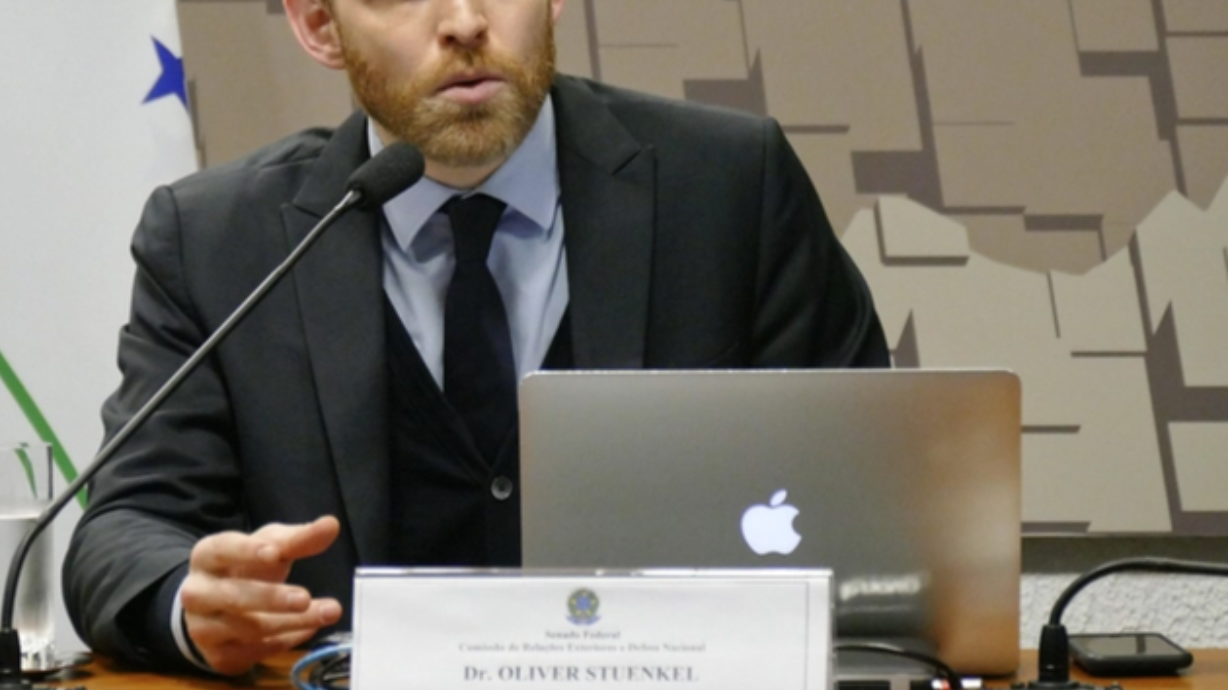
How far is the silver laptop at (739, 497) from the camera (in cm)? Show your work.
Edges: (521, 522), (1020, 522)
Real size ≈ 32.3 cm
Size in pixels = 1020 − 521 = 499 px
Focal length ≈ 8330 px
Distance = focal length × real size ÷ size in pixels = 8330 × 32.3 ÷ 499 = 539.2 cm
